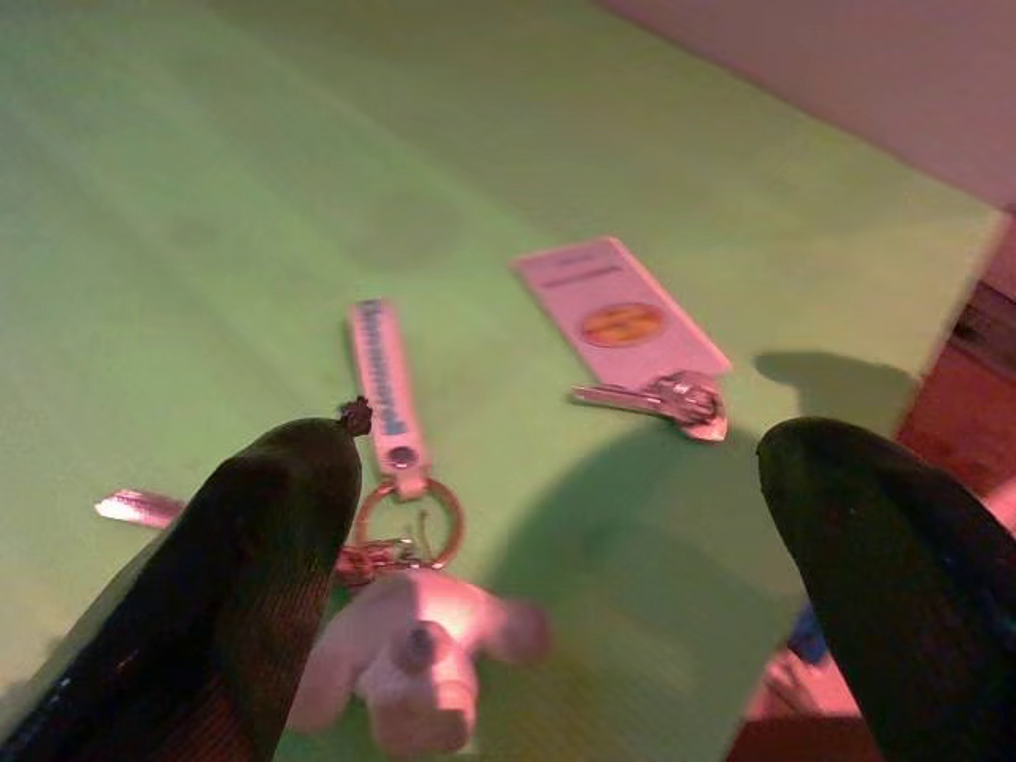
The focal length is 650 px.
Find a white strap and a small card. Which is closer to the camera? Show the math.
White strap: pixel (397, 437), depth ≈ 19.6 cm
Small card: pixel (608, 305), depth ≈ 26.3 cm
Compare the depths: 19.6 < 26.3
Answer: white strap
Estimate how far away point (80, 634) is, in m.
0.063
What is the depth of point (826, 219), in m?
0.351
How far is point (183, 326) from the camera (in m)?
0.213
